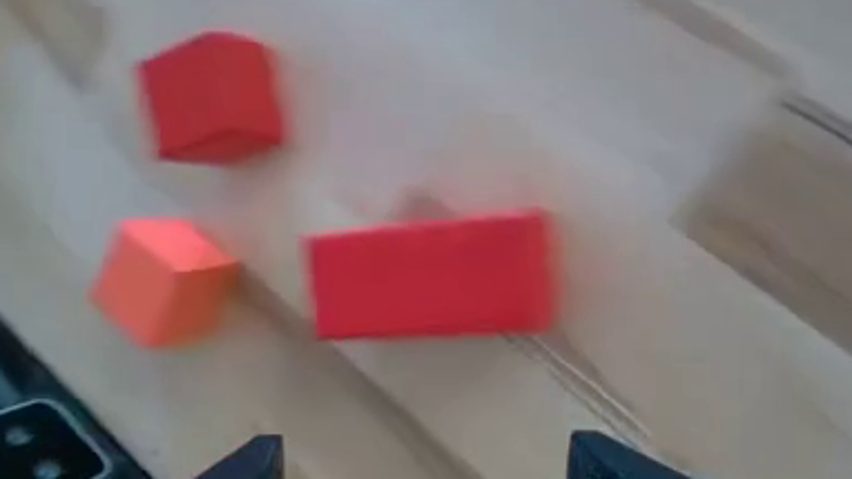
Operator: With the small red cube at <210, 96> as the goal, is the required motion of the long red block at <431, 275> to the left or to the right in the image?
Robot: Left.
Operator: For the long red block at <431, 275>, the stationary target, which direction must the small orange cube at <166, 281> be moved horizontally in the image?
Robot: Right.
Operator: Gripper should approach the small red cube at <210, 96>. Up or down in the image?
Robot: Up.
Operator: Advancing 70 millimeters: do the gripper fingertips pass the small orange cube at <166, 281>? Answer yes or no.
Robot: No.
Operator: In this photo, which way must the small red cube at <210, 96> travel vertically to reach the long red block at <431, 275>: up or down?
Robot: Down.
